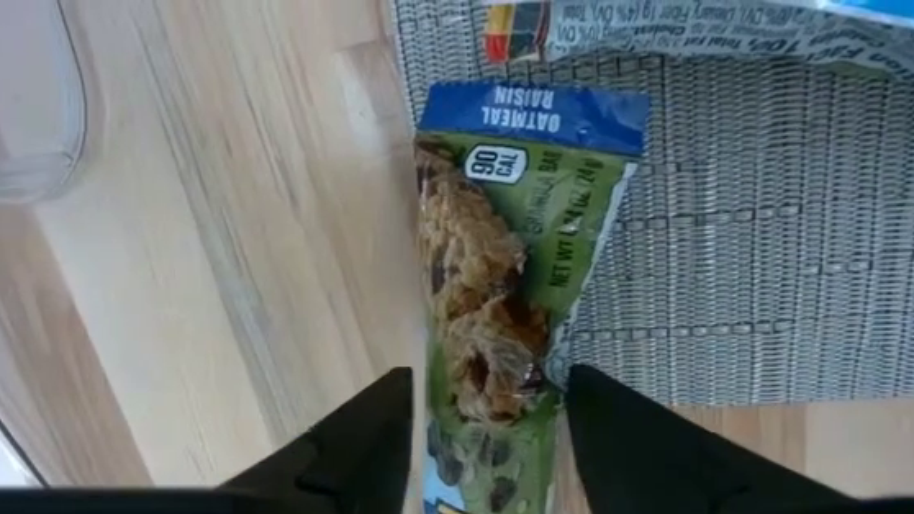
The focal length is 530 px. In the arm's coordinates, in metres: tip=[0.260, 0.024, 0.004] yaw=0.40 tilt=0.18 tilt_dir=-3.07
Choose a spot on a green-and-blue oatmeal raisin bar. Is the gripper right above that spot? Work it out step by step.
Green-and-blue oatmeal raisin bar: pixel (492, 311)
Where the gripper would land: (494, 392)
Gap right in the image ≈ 0.001 m
Gap up in the image ≈ 0.022 m
Image right, in the arm's axes = (cos(yaw), sin(yaw)) = (cos(0.40), sin(0.40)) = (0.921, 0.389)
Image up, in the arm's axes = (-sin(yaw), cos(yaw)) = (-0.389, 0.921)
Move = gap right × image right + gap up × image up = 0.001 × (0.921, 0.389) + 0.022 × (-0.389, 0.921) = (-0.008, 0.021) m
Target = tip + move = (0.260, 0.024) + (-0.008, 0.021) = (0.252, 0.045) m
Length of the move = √((-0.008)² + 0.021²) = 0.022 m
Lined up (within 0.02 m)? 0.022 ≥ 0.02, so no
